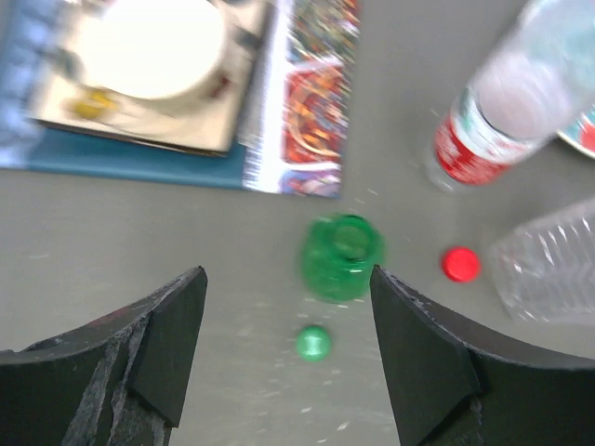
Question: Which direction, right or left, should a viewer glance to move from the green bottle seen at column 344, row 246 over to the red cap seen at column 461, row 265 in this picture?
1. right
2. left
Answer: 1

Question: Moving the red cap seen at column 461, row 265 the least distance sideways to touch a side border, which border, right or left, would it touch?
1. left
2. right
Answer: 2

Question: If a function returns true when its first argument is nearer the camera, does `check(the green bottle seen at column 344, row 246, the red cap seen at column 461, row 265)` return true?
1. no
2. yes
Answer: 2

